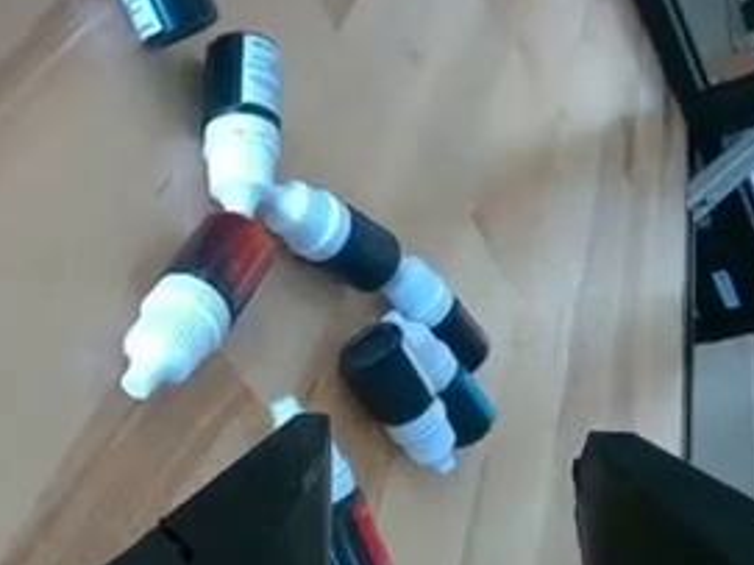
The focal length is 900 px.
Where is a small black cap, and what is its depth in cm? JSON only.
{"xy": [382, 377], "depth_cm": 23.3}
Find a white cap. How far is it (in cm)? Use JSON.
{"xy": [185, 310], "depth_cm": 17.4}
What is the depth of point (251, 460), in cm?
9.1
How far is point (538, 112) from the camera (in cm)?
42.0
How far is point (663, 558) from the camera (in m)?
0.082
